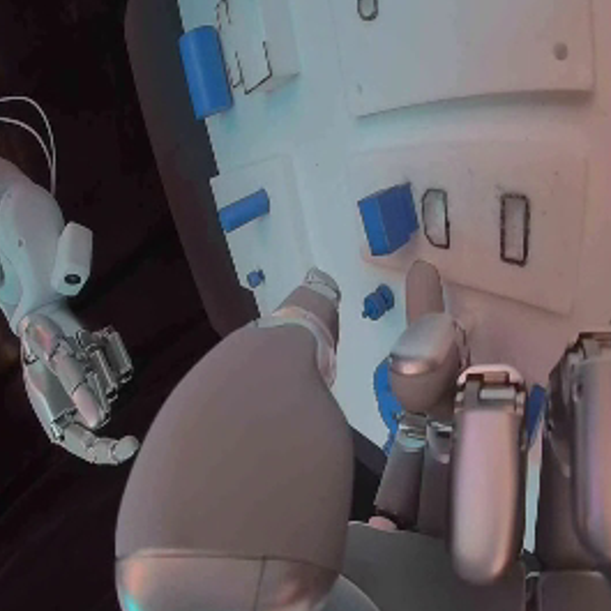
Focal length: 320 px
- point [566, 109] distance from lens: 8 centimeters
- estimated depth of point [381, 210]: 13 centimeters
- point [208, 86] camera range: 22 centimeters
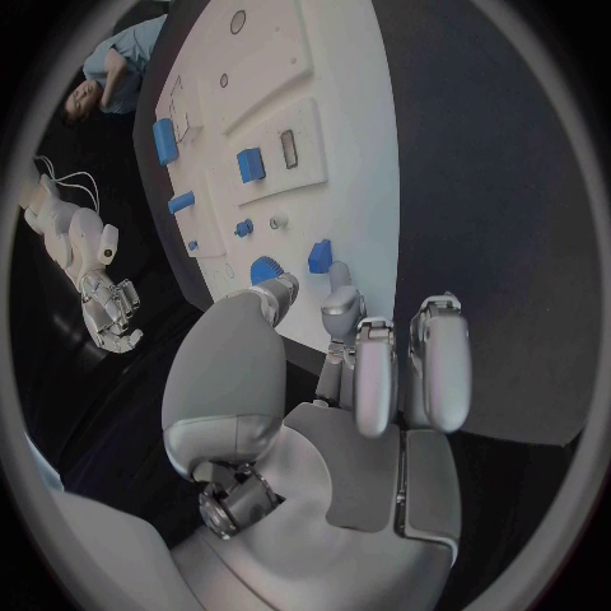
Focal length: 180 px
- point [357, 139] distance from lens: 9 centimeters
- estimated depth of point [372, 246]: 13 centimeters
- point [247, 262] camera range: 23 centimeters
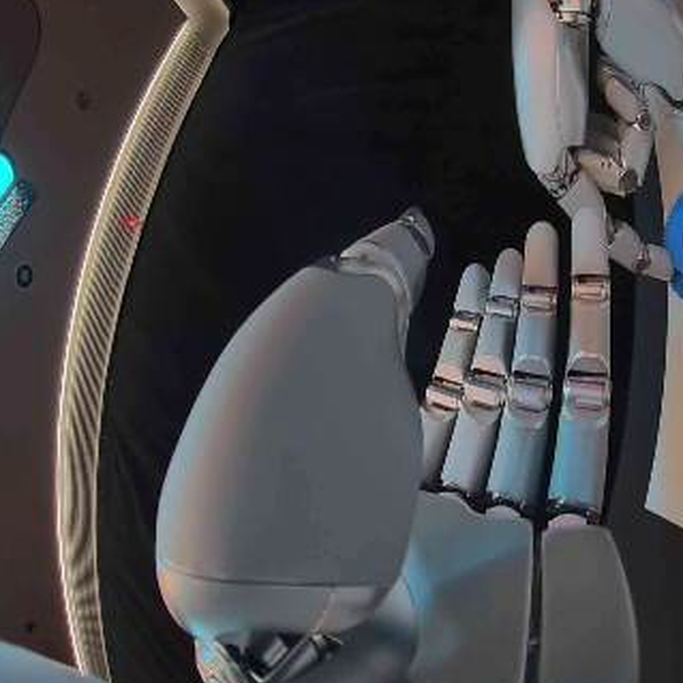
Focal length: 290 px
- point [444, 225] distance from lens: 59 centimeters
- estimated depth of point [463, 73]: 61 centimeters
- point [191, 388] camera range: 84 centimeters
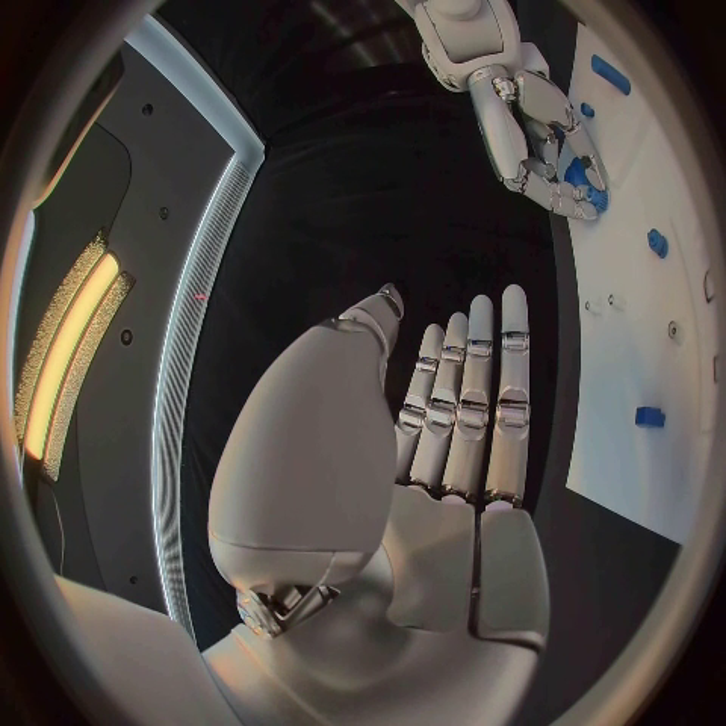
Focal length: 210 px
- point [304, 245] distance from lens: 83 centimeters
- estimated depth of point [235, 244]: 106 centimeters
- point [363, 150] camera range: 82 centimeters
